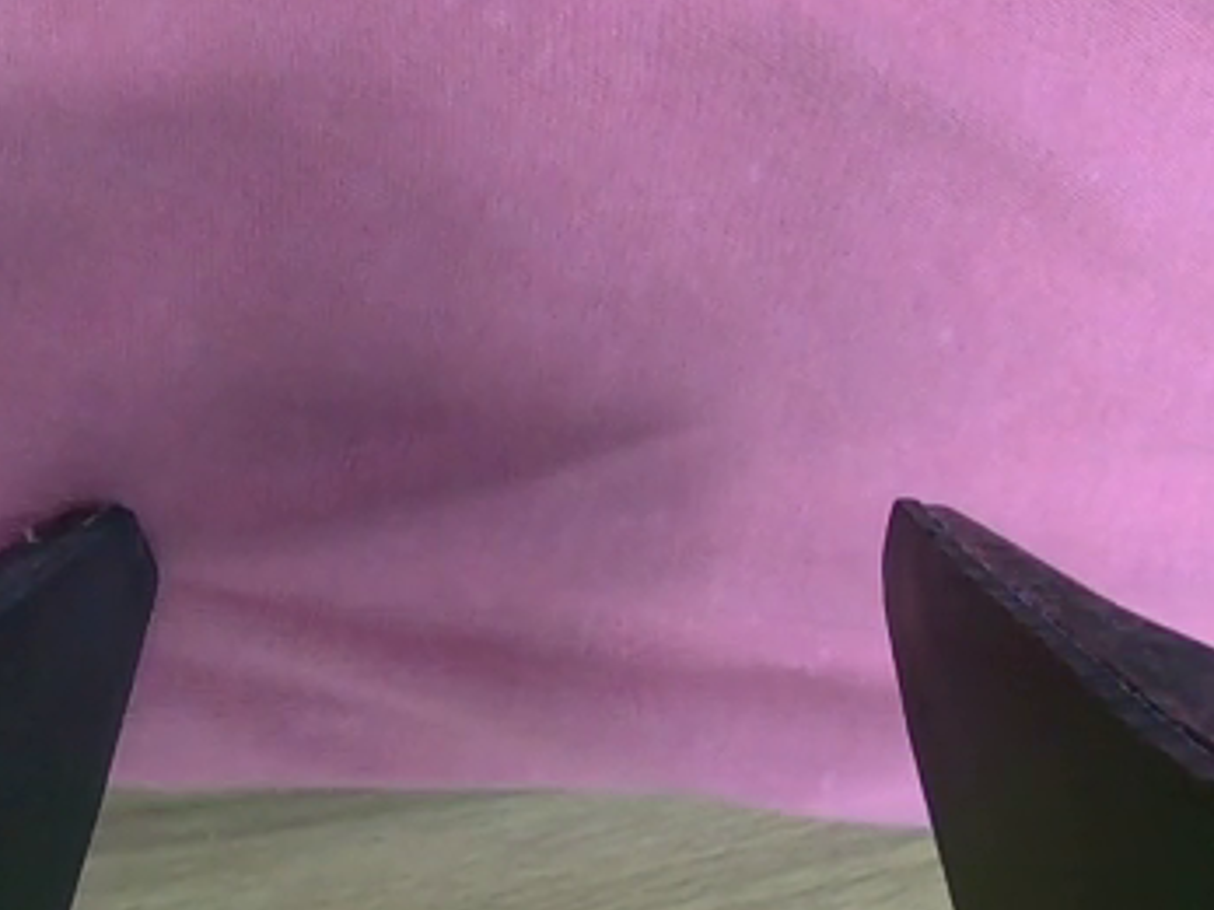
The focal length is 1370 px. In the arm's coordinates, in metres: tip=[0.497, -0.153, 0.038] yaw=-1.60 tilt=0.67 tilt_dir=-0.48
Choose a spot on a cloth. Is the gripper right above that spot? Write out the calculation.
Cloth: pixel (505, 71)
Going straight down, the gripper lands at: (467, 472)
Gap right in the picture ≈ 0.005 m
Gap up in the picture ≈ 0.047 m
Picture right, in the arm's axes = (cos(yaw), sin(yaw)) = (cos(-1.60), sin(-1.60)) = (-0.029, -1.000)
Picture up, in the arm's axes = (-sin(yaw), cos(yaw)) = (1.000, -0.029)
Move = gap right · picture right + gap up · picture up = 0.005 · (-0.029, -1.000) + 0.047 · (1.000, -0.029) = (0.047, -0.006) m
Goal = tip + move = (0.497, -0.153) + (0.047, -0.006) = (0.544, -0.159) m
Length of the move = √(0.047² + (-0.006)²) = 0.047 m
Lined up (within 0.02 m)? 0.047 ≥ 0.02, so no
